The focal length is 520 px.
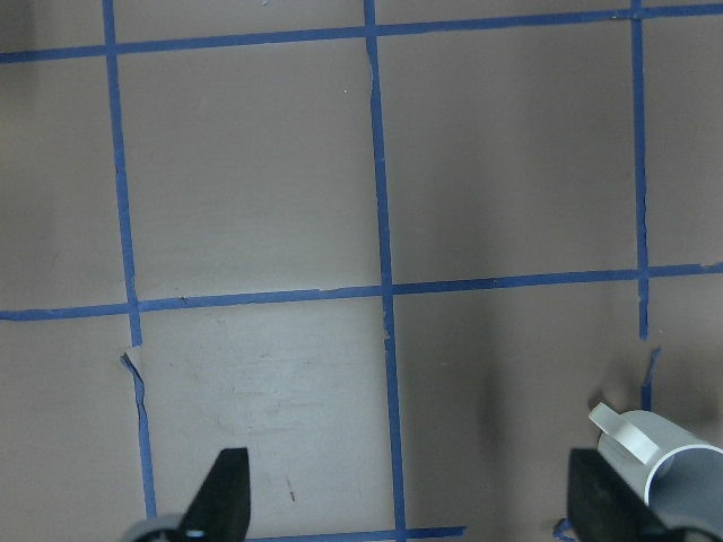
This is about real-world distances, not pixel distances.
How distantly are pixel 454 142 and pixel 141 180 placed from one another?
11.56 inches

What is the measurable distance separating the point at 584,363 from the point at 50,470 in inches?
20.75

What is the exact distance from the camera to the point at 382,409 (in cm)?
50.2

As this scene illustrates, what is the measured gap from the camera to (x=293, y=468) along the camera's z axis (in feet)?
1.660

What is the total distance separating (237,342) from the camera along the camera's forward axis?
0.498 m

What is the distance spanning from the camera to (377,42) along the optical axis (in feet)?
1.571

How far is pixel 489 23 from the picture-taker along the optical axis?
18.77 inches

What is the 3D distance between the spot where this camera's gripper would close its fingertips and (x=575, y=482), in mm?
49

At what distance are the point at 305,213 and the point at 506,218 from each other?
0.188m

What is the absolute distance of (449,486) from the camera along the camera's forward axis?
1.660 feet

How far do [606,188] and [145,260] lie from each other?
0.437 meters

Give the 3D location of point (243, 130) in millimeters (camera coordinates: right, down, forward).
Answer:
(-114, -130, 485)

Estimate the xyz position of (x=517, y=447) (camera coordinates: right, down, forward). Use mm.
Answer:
(146, 171, 503)

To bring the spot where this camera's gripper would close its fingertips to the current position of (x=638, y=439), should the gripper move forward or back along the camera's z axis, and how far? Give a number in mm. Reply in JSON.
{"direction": "forward", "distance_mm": 259}

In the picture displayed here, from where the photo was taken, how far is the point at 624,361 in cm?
49.8

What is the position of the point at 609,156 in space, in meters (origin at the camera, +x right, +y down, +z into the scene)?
(0.225, -0.106, 0.484)

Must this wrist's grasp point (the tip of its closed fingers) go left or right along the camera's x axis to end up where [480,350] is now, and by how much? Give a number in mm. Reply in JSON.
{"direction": "right", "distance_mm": 97}

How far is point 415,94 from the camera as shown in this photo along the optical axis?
0.481 metres

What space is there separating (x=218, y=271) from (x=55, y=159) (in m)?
0.184

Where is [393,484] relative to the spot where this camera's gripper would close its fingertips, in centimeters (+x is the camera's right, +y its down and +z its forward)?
(1.5, 15.0, 34.6)

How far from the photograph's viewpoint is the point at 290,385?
1.642 ft

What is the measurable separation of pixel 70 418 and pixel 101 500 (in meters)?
0.087
